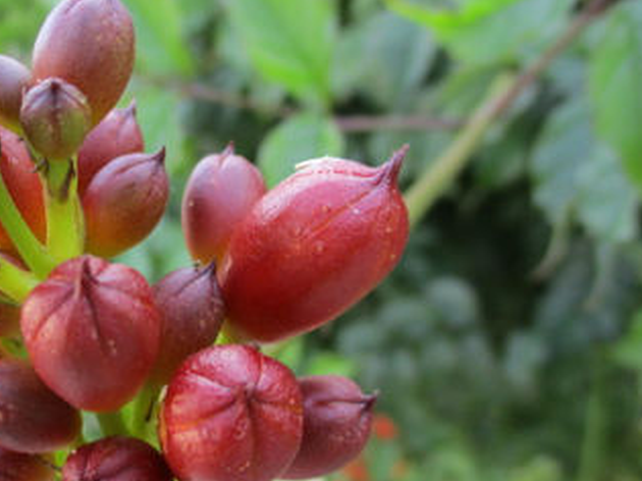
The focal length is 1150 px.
the depth at the small green leaflet located at column 504, row 1, in inches? Roughly is fine.
Roughly 10 inches.
